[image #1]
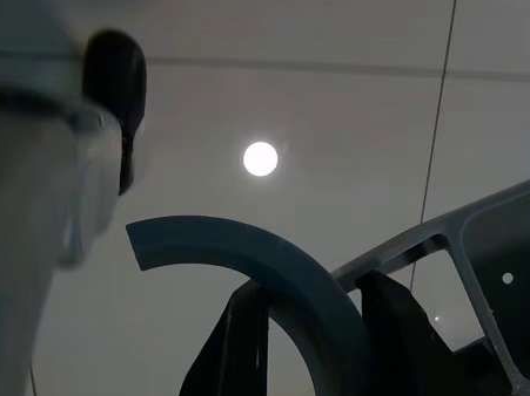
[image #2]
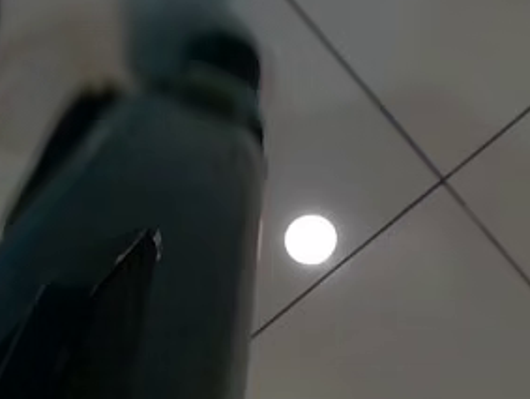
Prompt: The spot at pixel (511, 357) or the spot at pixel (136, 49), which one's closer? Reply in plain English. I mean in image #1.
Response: That would be the spot at pixel (511, 357).

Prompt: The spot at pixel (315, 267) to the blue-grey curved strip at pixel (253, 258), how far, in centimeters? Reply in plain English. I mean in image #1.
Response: Around 1.2 centimetres, point to point.

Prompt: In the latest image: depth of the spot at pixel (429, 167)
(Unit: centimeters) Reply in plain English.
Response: The spot at pixel (429, 167) sits about 67.5 centimetres away.

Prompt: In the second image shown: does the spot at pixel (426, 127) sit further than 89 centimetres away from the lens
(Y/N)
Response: N

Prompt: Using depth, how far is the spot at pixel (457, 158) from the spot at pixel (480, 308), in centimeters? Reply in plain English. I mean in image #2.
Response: Estimated: 14.8 centimetres.

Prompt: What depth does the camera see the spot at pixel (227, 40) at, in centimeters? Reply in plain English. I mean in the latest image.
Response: The camera is 64.2 centimetres from the spot at pixel (227, 40).

